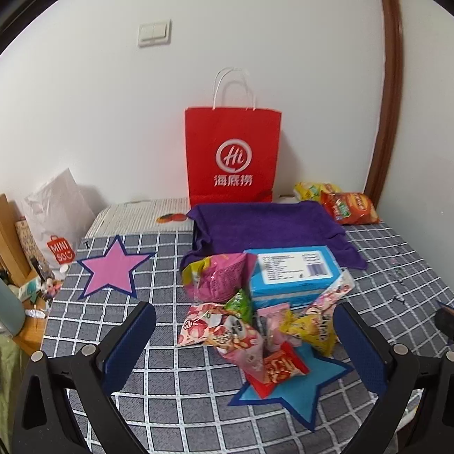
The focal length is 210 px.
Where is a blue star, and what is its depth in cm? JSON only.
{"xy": [298, 393], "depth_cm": 21.9}
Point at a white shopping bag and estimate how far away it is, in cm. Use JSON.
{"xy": [63, 229], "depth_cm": 43.2}
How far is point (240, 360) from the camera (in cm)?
21.8
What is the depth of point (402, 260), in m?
0.450
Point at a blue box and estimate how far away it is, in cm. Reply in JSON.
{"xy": [294, 276], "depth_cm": 31.9}
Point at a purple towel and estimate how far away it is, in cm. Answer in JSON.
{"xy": [224, 227], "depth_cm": 50.2}
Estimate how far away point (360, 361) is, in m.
0.071
